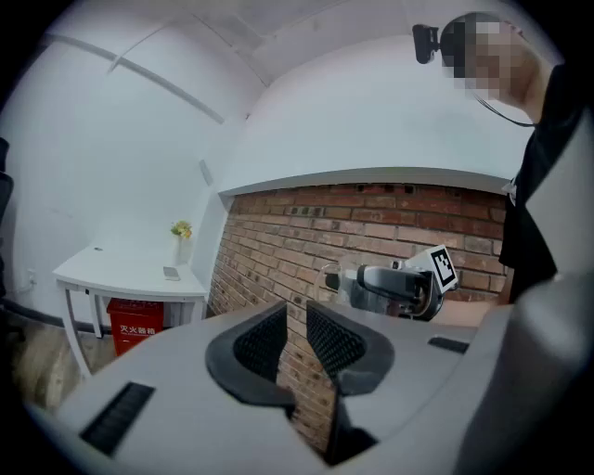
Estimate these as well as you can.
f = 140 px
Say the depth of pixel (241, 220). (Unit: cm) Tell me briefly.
Its depth is about 99.5 centimetres.
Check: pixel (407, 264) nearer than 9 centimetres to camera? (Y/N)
N
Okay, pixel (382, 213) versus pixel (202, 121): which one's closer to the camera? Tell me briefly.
The nearer one is pixel (382, 213).
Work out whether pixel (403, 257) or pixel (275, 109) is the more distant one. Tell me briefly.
It would be pixel (275, 109).
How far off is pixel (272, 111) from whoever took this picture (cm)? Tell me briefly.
Close to 91.9 centimetres.
